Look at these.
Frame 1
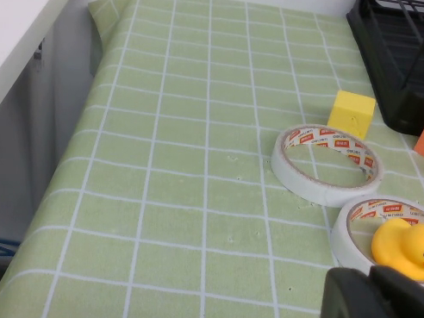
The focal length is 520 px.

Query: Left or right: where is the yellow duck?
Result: right
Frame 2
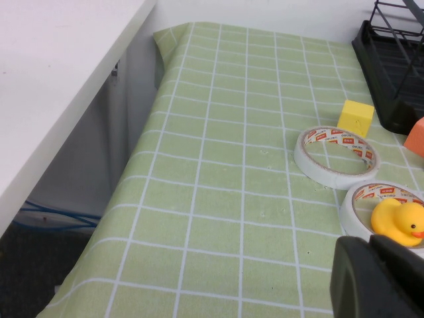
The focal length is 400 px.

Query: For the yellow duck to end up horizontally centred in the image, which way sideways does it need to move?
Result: left
